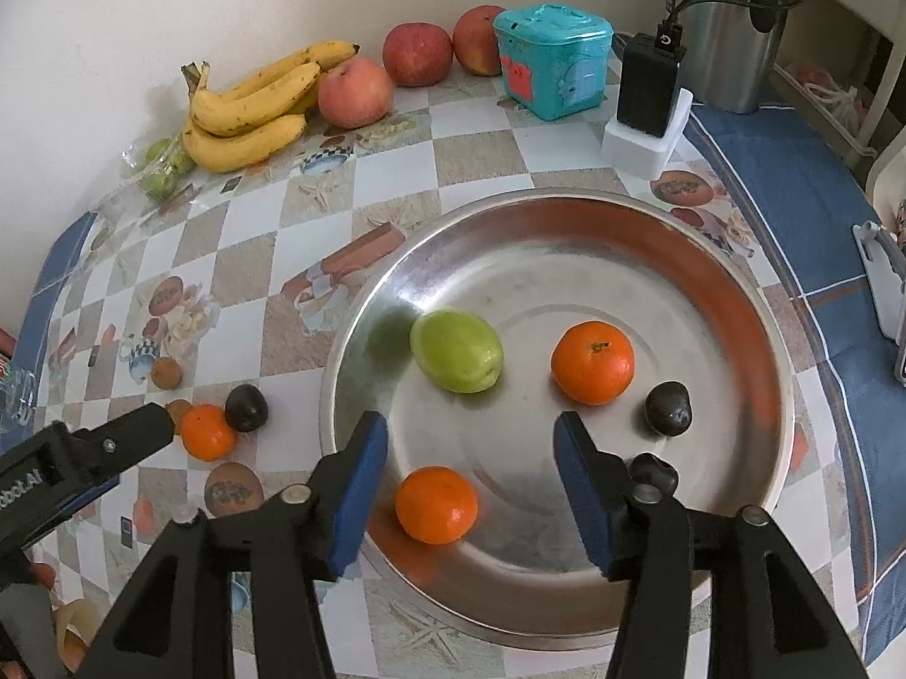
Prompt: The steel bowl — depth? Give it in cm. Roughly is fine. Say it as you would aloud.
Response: Twenty-three centimetres.

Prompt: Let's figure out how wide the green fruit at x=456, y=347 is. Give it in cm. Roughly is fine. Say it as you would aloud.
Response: Five centimetres.

